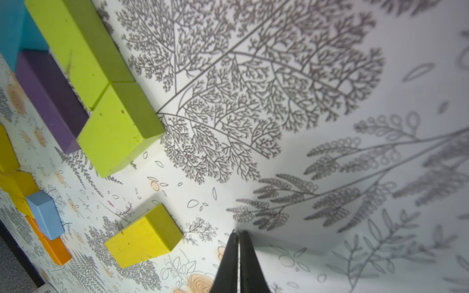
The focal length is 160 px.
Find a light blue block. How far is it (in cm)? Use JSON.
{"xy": [46, 215], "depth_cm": 21.3}
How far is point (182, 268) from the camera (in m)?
0.136
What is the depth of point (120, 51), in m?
0.089
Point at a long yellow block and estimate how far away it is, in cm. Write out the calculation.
Pixel: (143, 237)
Opposite edges: (132, 223), (156, 257)
Size in the image = √((156 − 132)² + (257 − 223)²) = 42 px
True size ≈ 2.9 cm
Depth = focal length × true size / size in the image = 160 × 2.9 / 42 = 11.0 cm
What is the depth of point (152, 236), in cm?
11.2
